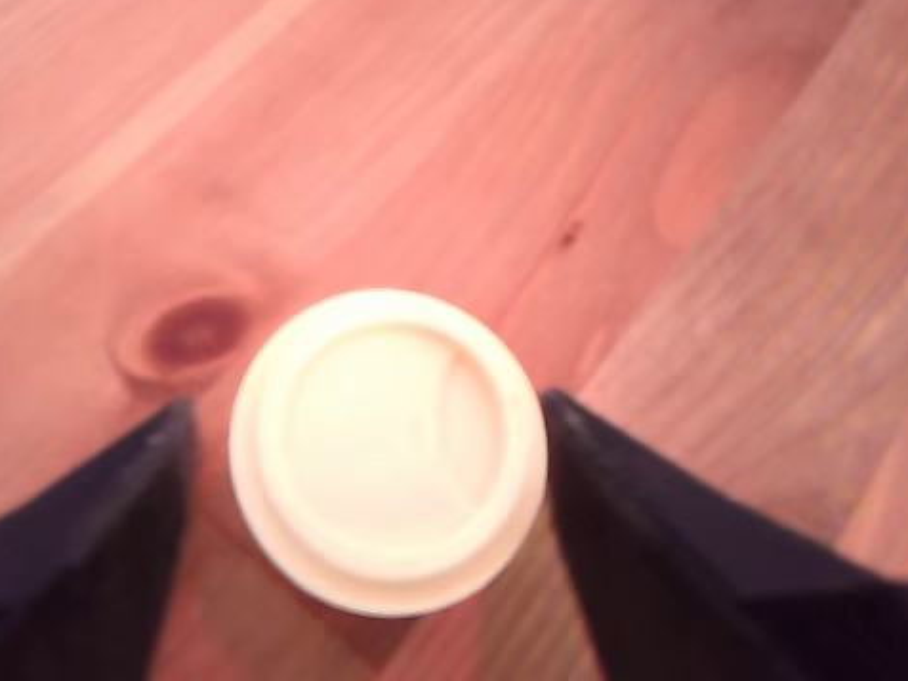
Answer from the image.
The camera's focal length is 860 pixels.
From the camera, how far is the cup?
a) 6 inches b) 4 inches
b
